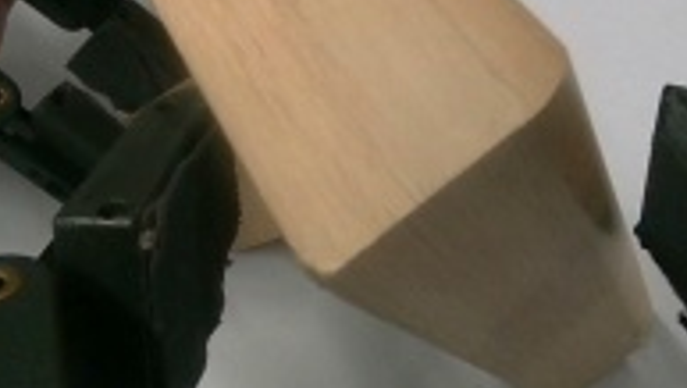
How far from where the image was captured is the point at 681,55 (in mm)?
215

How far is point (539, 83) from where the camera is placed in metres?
0.062

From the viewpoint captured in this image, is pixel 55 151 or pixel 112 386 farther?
pixel 55 151

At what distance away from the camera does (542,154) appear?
68mm

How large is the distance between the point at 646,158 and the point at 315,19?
0.149 meters

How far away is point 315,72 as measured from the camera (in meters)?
0.071

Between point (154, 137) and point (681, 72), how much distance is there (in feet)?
0.572

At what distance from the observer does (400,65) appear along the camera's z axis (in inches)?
2.65

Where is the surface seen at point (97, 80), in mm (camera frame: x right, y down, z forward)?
(-54, -25, 170)

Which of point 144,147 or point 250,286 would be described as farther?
point 250,286

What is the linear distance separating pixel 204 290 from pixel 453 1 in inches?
1.60

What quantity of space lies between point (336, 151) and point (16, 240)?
6.08 inches

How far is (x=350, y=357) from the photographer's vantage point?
0.176 meters

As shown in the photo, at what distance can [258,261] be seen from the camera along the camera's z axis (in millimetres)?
190

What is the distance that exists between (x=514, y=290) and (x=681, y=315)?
0.314 ft

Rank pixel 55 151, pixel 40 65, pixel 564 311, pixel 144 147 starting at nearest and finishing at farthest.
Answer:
pixel 144 147
pixel 564 311
pixel 55 151
pixel 40 65

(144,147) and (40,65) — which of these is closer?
(144,147)

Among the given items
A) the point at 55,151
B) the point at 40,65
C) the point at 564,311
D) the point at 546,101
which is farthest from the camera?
the point at 40,65

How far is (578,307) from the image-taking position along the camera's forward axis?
98mm

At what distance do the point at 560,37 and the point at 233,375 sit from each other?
5.13 inches

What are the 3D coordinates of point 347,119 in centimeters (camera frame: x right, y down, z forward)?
(0.0, -0.7, 6.8)

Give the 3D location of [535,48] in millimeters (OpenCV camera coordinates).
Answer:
(16, -12, 64)

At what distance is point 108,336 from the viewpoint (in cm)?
7.3
